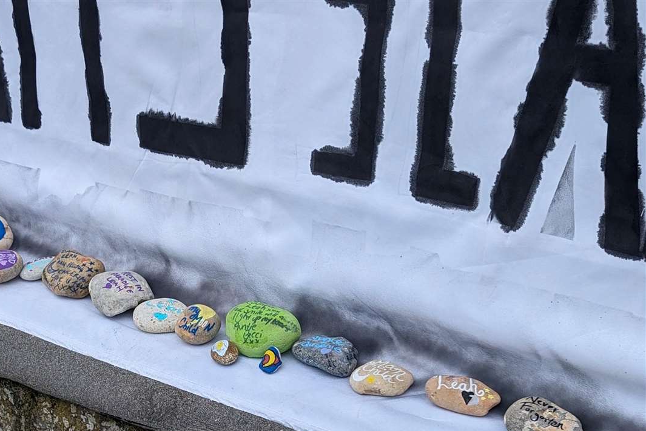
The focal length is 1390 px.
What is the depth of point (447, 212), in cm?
138.8
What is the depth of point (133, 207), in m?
1.602
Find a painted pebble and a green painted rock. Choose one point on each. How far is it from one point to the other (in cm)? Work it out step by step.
Painted pebble: pixel (461, 394), depth ≈ 141.1 cm
Green painted rock: pixel (261, 328), depth ≈ 150.5 cm
Gap across the image ≈ 20.7 cm
Depth gap = 150.5 - 141.1 = 9.4 cm
Distance = sqrt(gap across the image^2 + depth gap^2) = sqrt(20.7^2 + 9.4^2) = 22.7 cm
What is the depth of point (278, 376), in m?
1.502
